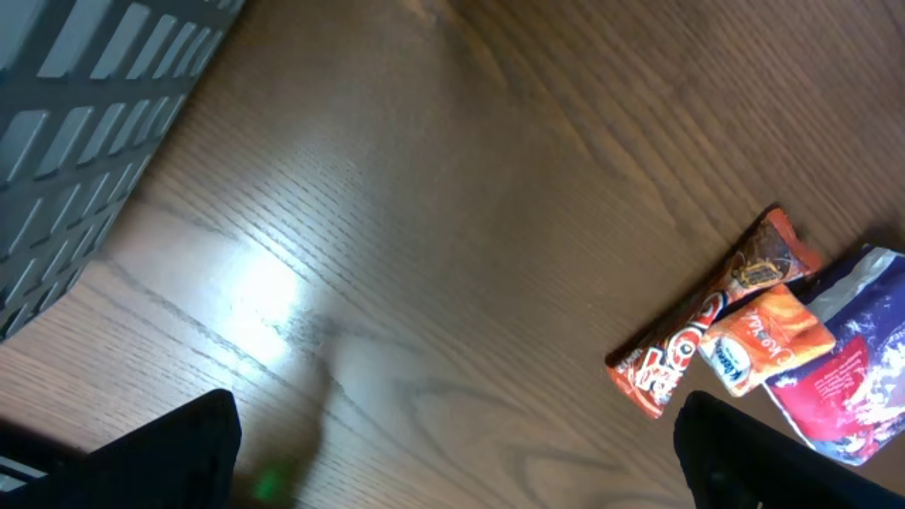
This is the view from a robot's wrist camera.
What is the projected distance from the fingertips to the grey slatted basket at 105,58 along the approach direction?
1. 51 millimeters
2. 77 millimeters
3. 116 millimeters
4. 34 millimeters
2.

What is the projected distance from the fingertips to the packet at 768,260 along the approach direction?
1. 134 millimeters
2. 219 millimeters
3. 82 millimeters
2.

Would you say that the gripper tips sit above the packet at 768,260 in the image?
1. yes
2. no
2.

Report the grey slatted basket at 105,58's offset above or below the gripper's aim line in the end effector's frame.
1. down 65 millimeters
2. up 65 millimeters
2.

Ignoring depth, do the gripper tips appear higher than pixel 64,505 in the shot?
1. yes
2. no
1.

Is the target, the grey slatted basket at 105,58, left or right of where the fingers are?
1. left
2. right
1.

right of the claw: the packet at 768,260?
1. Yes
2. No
1.

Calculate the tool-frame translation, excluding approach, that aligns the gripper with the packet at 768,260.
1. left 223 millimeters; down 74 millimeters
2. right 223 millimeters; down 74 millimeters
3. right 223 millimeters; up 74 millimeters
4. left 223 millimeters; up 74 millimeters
2.

